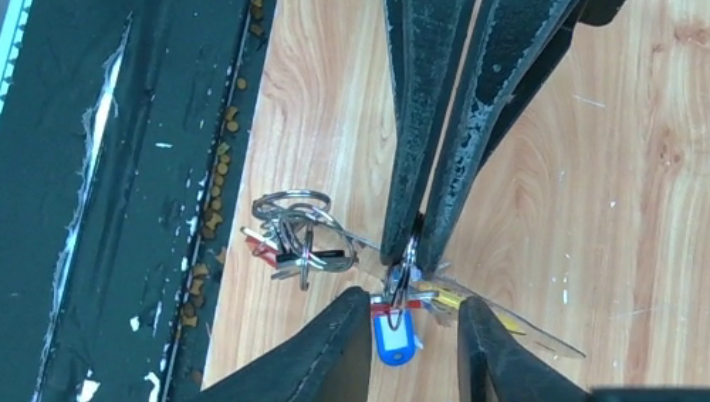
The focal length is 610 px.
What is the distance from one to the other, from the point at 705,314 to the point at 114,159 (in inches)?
15.13

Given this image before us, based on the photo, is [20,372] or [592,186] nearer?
[20,372]

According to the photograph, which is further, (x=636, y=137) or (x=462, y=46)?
(x=636, y=137)

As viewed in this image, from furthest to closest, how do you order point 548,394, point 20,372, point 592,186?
point 592,186, point 20,372, point 548,394

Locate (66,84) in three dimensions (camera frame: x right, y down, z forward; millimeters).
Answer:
(-165, -67, 380)

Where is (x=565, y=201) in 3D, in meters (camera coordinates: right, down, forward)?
(0.138, 0.000, 0.384)

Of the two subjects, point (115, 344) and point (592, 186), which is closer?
point (115, 344)

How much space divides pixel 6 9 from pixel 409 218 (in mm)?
355

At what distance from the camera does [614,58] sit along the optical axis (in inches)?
15.80

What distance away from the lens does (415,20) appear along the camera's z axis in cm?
10.9

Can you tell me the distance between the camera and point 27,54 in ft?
1.25

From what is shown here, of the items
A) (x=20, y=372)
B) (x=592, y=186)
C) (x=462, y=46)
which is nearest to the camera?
(x=462, y=46)

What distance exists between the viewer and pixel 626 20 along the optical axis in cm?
40.6

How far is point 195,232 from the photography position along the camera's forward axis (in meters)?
0.38

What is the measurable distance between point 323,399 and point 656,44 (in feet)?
1.32

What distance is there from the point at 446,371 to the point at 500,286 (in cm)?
6.3

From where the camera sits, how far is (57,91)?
379 millimetres

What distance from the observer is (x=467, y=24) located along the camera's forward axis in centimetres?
11.0

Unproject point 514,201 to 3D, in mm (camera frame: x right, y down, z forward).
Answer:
(103, 0, 383)

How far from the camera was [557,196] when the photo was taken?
38.4cm

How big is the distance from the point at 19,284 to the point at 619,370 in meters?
0.36

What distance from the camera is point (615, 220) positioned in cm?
38.3

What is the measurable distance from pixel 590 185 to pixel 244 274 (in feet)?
0.74
